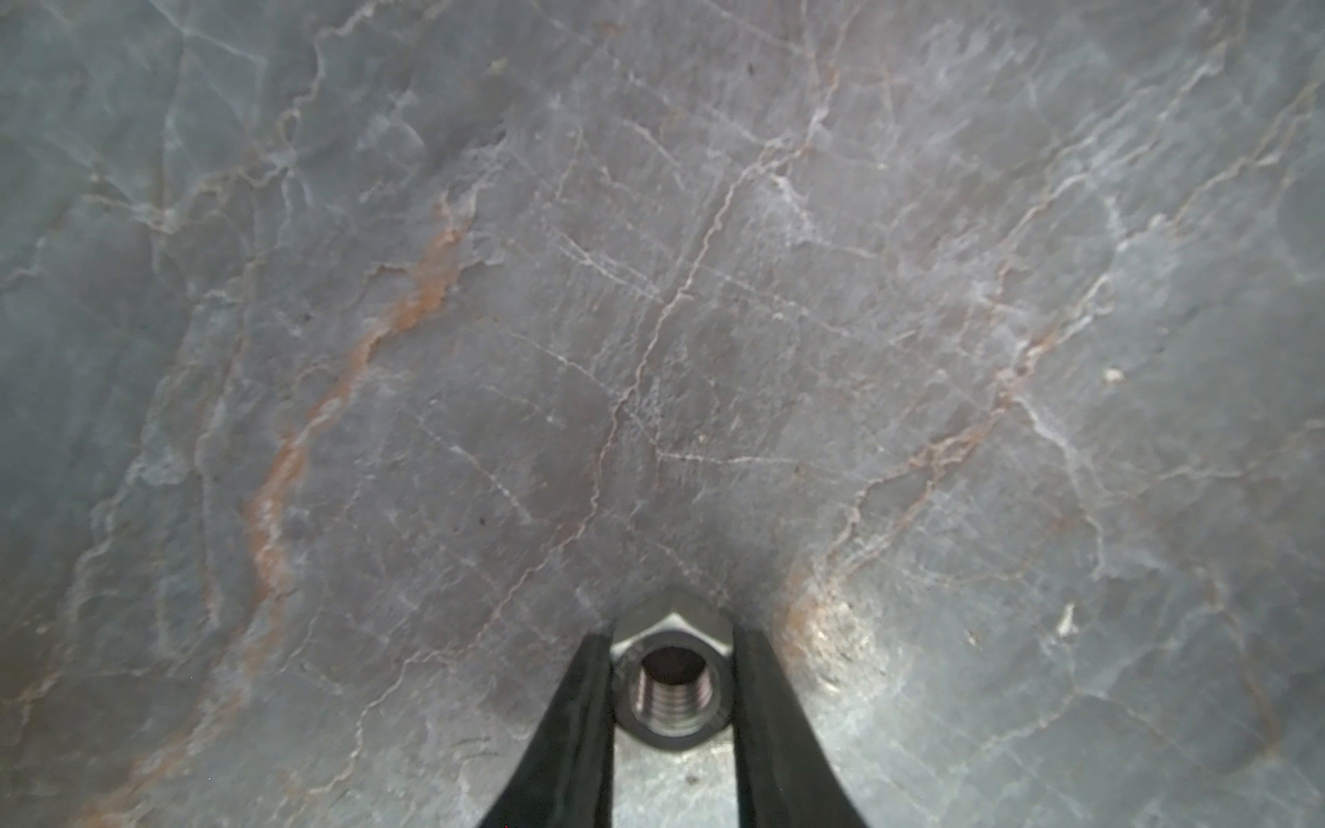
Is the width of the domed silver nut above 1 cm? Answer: yes
